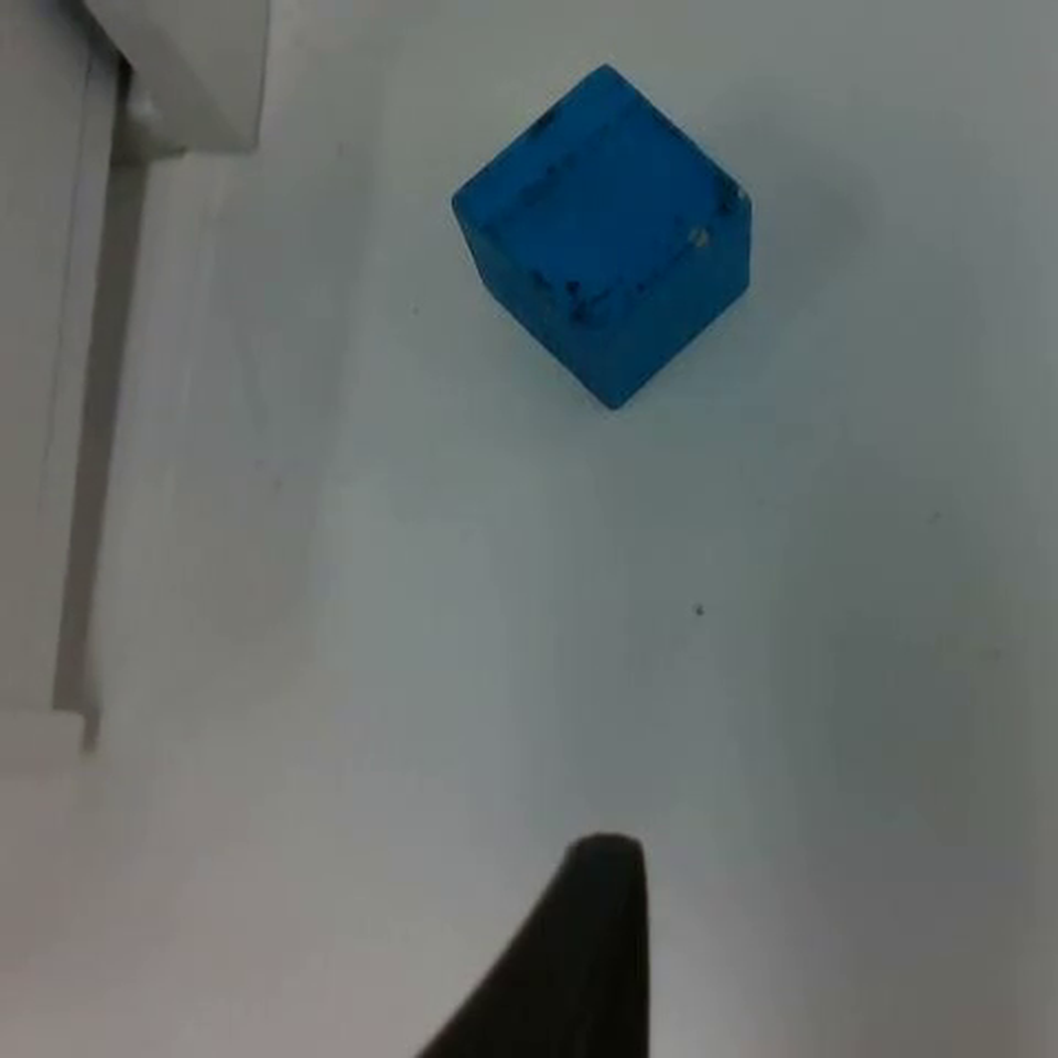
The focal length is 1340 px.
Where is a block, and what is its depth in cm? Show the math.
Location: (602, 232)
Opposite edges: (519, 135), (700, 331)
Apparent span = sqrt((700 - 519)^2 + (331 - 135)^2) = 267 px
Actual span ≈ 6.5 cm
Depth = focal length * actual span / apparent span = 1340 * 6.5 / 267 = 32.6 cm
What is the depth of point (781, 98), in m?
0.366
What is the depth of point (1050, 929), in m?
0.312
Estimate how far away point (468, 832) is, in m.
0.322
